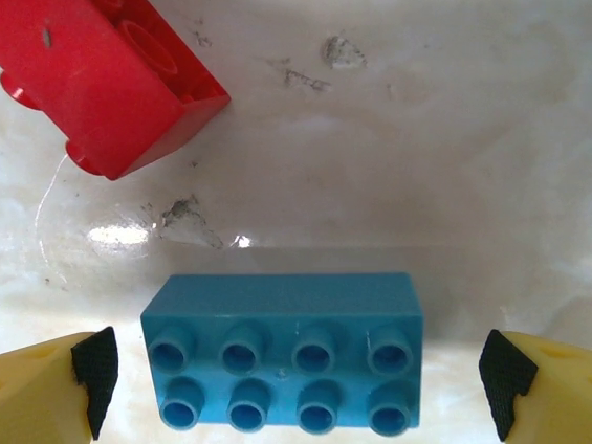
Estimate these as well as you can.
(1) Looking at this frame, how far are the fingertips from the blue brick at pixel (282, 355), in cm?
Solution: 0.4 centimeters
